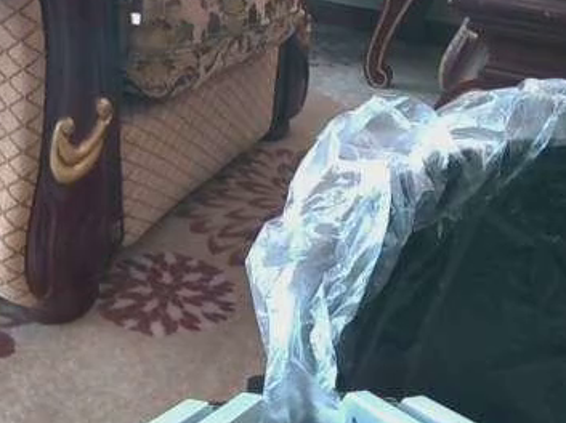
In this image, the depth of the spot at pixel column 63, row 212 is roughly 78.5 centimeters.
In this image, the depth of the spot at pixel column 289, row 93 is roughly 150.4 centimeters.
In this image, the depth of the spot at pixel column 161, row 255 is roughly 107.2 centimeters.
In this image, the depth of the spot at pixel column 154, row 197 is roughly 103.4 centimeters.
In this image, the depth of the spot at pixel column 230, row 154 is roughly 130.6 centimeters.
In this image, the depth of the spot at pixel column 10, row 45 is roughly 69.5 centimeters.
